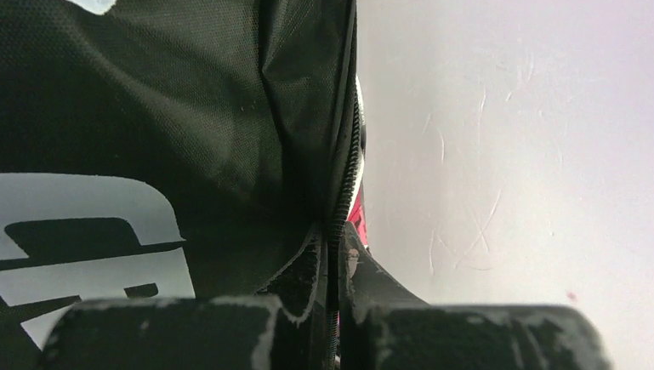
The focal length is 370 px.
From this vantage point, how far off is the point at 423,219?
I'd say 79.2 cm.
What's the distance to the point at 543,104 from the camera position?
Approximately 64.7 cm.
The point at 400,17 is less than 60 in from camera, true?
Yes.
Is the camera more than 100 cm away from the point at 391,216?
No.
